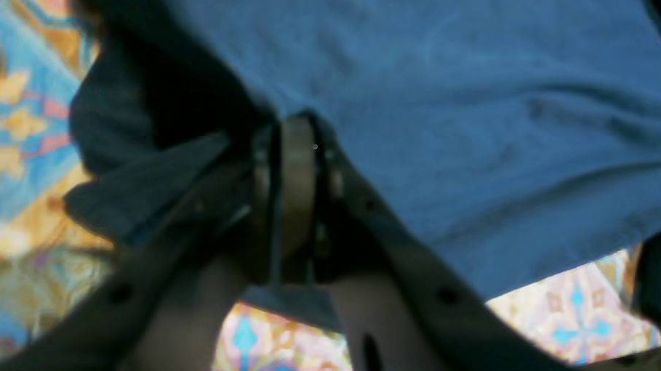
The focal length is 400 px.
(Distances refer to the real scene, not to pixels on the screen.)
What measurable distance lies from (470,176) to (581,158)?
3.36 inches

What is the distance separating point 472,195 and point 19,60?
234 mm

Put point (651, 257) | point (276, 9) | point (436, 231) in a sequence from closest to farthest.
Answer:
point (276, 9)
point (436, 231)
point (651, 257)

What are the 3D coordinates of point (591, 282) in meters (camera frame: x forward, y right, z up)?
(0.304, 0.186, -0.069)

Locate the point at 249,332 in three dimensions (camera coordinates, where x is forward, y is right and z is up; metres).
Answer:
(0.201, -0.042, -0.075)

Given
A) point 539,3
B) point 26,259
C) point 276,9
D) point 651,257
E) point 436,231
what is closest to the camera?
point 26,259

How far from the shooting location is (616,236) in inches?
10.39

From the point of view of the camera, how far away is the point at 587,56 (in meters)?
0.266

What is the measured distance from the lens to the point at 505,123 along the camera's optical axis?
0.241 meters

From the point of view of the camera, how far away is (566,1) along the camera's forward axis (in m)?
0.261

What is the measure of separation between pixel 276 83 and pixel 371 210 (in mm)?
122

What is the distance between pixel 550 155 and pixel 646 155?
3.18 inches

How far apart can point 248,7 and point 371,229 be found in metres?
0.149

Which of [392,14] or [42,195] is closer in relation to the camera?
[42,195]

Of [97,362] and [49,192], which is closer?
[97,362]

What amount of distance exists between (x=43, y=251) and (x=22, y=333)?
0.035 meters

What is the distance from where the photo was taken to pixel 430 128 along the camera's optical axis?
0.222m

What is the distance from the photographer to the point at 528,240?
241 mm

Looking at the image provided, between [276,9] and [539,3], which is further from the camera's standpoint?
[539,3]

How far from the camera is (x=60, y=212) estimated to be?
0.164 meters

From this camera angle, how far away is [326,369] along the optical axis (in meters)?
0.219

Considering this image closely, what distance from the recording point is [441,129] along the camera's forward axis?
0.224m

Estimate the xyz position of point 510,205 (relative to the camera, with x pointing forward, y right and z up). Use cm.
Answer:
(24.0, 10.3, -1.1)
